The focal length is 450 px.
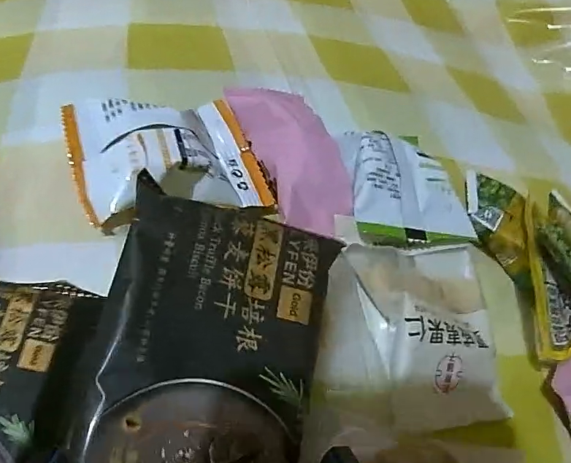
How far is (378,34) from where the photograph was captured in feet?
0.975

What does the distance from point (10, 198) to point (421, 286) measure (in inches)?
5.96

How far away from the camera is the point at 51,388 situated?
0.099 m

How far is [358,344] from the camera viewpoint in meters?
0.140

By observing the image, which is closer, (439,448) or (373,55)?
(439,448)

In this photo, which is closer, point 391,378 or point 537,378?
point 391,378

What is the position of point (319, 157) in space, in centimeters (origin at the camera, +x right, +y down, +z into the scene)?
(1.3, -2.7, 16.5)

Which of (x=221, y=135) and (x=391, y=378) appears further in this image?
(x=221, y=135)

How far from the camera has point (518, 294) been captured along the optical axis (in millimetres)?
184

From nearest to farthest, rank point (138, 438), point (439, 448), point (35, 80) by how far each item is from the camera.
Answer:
point (138, 438), point (439, 448), point (35, 80)

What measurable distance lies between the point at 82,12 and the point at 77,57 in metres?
0.053

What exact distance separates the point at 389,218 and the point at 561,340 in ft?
0.281

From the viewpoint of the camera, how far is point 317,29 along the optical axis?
0.276 m

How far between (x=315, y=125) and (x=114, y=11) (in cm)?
15.8

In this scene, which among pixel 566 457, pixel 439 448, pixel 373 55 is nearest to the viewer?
pixel 439 448

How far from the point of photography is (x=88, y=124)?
151mm

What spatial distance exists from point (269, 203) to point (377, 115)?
0.103 m

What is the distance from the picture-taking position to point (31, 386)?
0.097 meters

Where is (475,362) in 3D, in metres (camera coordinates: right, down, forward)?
(0.066, 0.040, 0.138)

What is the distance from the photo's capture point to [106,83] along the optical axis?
0.196 m

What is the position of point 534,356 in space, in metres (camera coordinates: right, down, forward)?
(0.108, 0.045, 0.166)

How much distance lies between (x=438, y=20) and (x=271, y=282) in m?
0.332

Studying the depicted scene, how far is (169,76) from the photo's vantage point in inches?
8.23
